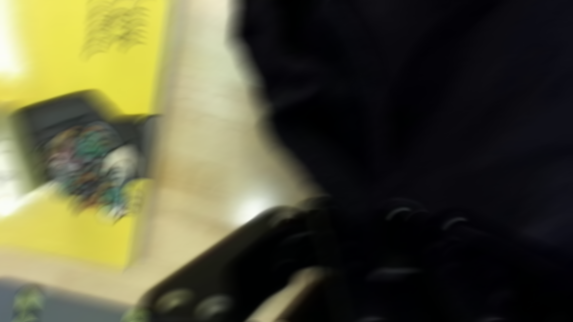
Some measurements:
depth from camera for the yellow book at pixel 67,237 about 21.0 cm
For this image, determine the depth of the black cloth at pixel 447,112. about 19.9 cm
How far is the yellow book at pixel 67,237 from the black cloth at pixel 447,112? about 25.1 cm
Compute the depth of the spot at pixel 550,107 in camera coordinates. about 19.8 cm
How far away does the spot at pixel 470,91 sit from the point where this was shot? about 19.6 cm
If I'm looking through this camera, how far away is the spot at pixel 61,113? about 18.6 cm
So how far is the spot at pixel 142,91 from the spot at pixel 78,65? about 3.5 cm
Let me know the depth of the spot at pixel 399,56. about 18.4 cm
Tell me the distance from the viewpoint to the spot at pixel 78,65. about 17.9 cm
